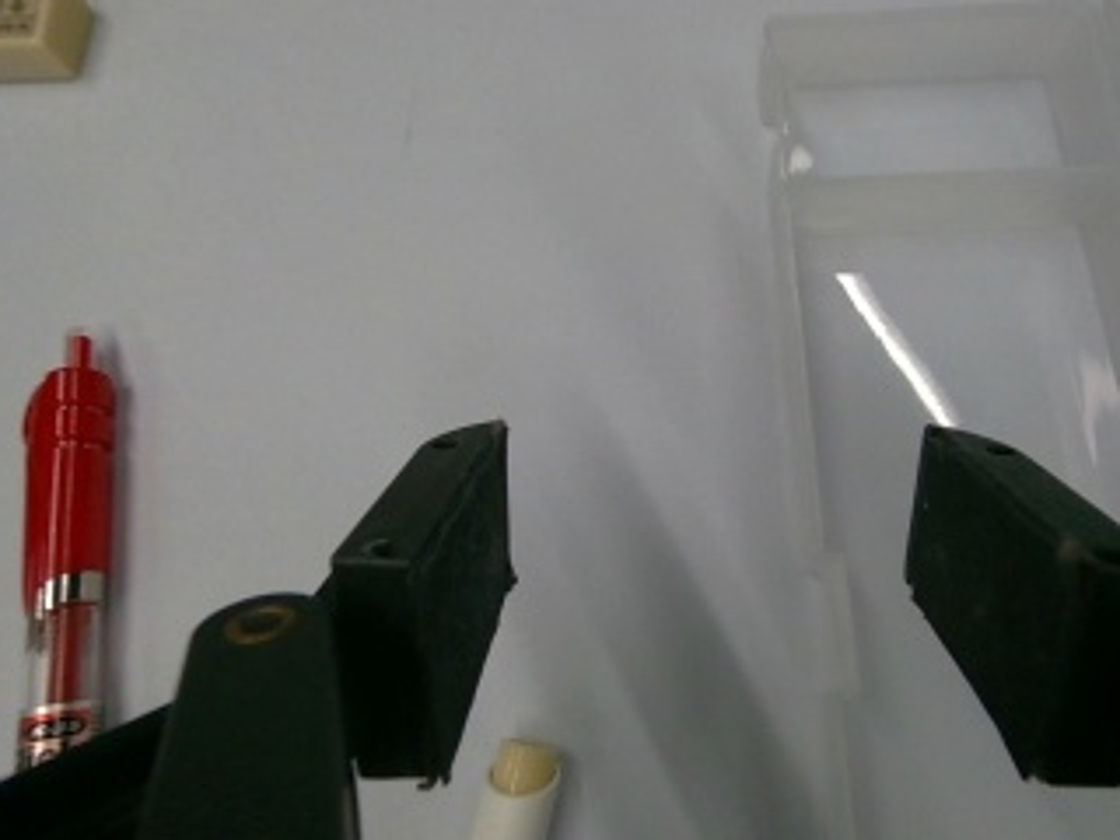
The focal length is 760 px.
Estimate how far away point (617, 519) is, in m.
0.149
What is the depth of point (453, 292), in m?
0.167
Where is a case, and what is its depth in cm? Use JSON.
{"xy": [964, 351], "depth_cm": 15.7}
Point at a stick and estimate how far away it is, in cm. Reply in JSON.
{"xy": [523, 789], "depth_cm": 12.8}
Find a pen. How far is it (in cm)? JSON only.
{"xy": [64, 526], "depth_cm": 14.4}
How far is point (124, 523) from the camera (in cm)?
15.4
